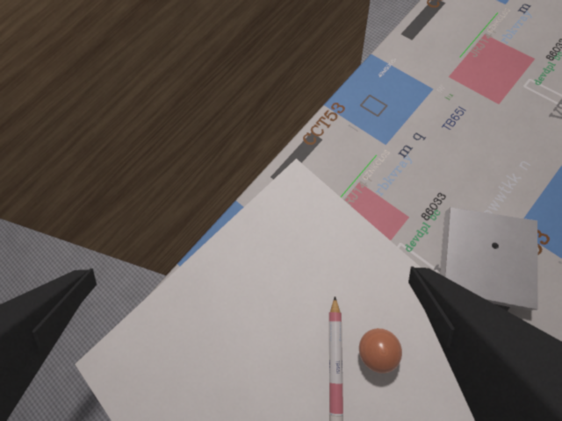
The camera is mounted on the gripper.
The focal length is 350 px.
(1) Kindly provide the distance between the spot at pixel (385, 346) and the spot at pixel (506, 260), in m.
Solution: Approx. 0.153 m
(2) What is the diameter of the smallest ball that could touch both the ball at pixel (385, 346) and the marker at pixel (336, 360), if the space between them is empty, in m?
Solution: Approx. 0.017 m
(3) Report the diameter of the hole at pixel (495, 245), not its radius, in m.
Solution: Approx. 0.007 m
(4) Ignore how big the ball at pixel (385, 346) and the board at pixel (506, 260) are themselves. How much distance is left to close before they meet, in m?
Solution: Approx. 0.067 m
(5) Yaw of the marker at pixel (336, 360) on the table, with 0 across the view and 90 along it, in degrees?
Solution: Approx. 88°
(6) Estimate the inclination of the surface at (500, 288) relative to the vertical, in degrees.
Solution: Approx. 90°
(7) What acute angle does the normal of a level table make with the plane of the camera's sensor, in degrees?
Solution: Approx. 70°
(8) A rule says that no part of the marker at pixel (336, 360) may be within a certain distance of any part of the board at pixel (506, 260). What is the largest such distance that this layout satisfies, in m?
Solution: Approx. 0.103 m
